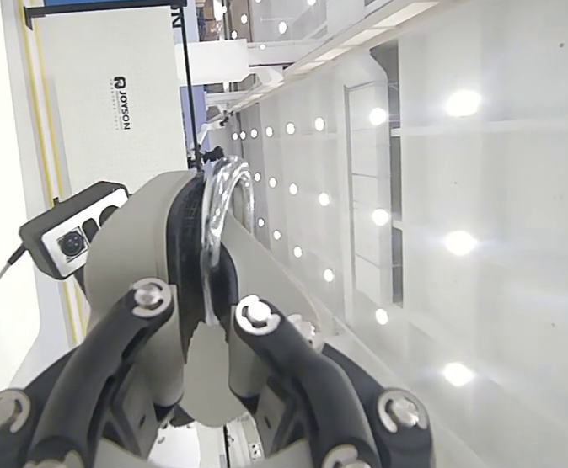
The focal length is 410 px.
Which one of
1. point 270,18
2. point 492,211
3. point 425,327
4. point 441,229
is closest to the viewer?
point 492,211

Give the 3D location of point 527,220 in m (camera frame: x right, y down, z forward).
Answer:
(3.730, -0.221, 6.802)

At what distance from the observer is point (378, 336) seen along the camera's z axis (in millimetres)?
10066

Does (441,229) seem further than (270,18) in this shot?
No

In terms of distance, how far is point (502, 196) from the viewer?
23.168ft

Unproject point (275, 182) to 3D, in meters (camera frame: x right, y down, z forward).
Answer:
(-0.227, -1.441, 11.312)

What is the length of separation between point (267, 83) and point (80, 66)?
7658 millimetres

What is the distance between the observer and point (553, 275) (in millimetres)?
6659

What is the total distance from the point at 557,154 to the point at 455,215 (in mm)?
1982

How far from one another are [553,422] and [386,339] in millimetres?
3496

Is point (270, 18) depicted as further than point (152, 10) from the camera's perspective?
Yes

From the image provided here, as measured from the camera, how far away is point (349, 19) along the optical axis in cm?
784.6

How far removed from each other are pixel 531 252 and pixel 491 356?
83.08 inches

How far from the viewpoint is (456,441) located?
28.956 feet

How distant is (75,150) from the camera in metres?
2.78

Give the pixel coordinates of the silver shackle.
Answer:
(233, 185)

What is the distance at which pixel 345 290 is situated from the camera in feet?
33.87

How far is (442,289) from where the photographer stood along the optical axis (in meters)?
8.41
